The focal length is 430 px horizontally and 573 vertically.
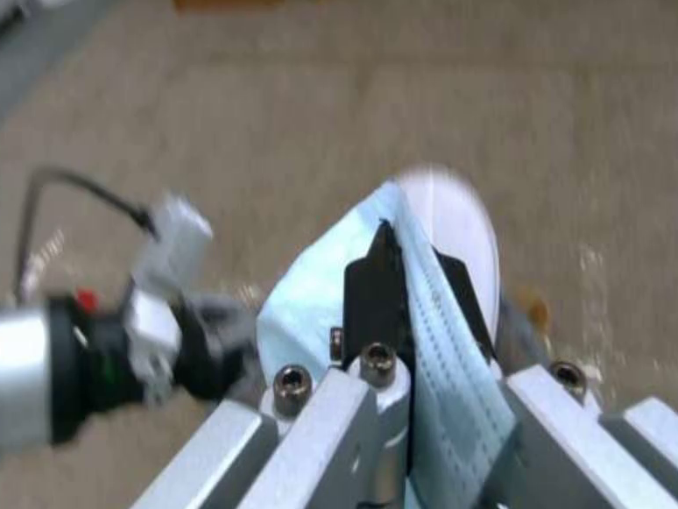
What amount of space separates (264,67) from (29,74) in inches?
38.82

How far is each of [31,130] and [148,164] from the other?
53.7 cm

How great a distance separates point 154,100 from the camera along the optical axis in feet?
4.267

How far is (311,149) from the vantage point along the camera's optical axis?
1016 mm

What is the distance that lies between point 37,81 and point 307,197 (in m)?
1.251

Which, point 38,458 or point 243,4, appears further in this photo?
point 243,4

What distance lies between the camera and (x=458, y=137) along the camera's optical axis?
0.932 m

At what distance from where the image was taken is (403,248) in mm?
123

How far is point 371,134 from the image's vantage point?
3.282 feet

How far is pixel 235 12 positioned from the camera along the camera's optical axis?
1.514 m

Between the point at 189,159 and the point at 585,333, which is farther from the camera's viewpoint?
the point at 189,159

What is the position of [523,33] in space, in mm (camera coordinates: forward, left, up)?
(1081, -484, 433)

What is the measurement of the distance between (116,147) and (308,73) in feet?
1.822

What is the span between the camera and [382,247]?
0.127m

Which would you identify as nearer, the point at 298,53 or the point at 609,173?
the point at 609,173

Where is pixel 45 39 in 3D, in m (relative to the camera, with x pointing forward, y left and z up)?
(1.760, 1.174, 0.648)

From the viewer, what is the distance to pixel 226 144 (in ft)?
3.616
